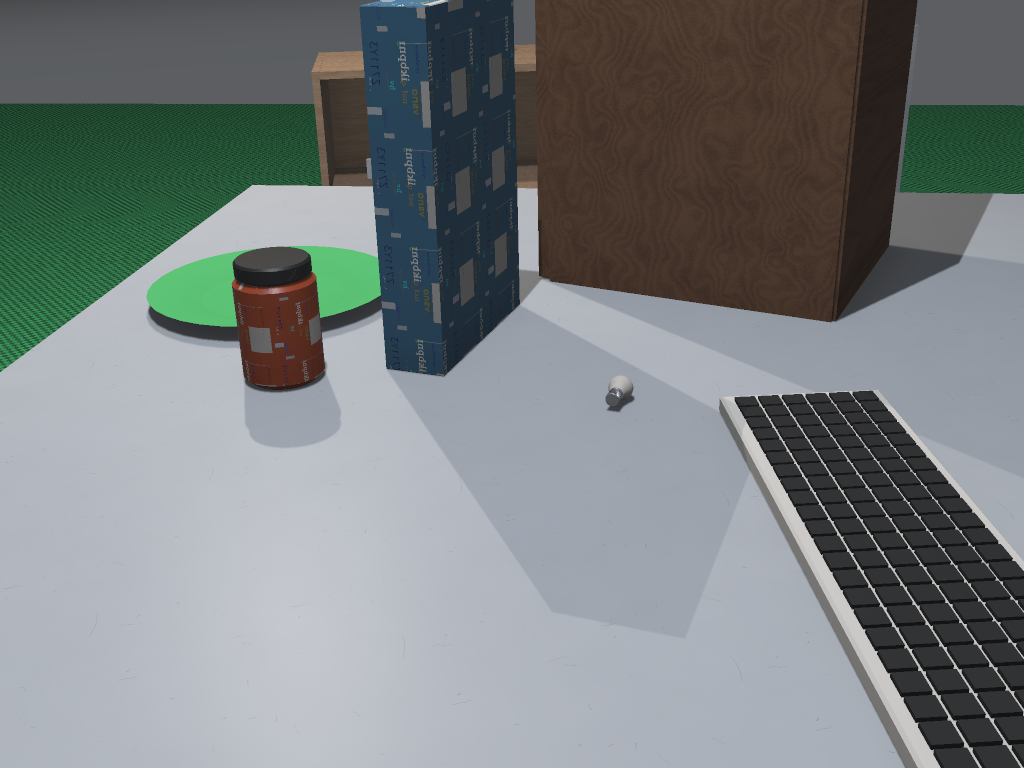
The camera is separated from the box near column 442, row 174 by ninety-four centimetres.
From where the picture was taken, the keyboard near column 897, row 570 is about sixty-eight centimetres away.
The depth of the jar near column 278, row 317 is ninety-five centimetres.
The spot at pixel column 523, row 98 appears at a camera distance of two hundred twenty-nine centimetres.
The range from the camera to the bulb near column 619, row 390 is ninety-three centimetres.
